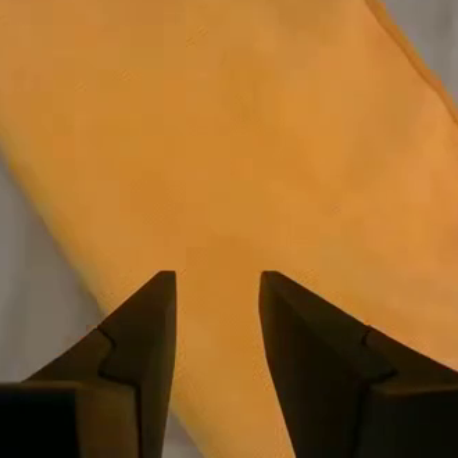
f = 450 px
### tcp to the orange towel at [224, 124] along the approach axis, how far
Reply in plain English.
For the fingertips to be even with the orange towel at [224, 124], the arm must advance 10.6 centimeters.

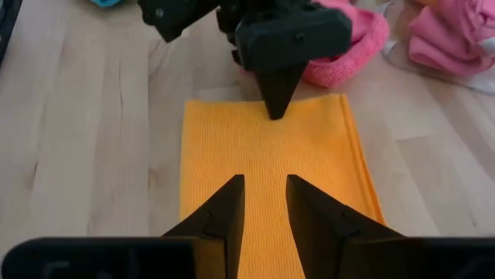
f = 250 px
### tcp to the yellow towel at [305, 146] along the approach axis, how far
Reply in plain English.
For the fingertips to be even with the yellow towel at [305, 146], the arm must advance 12.2 centimeters.

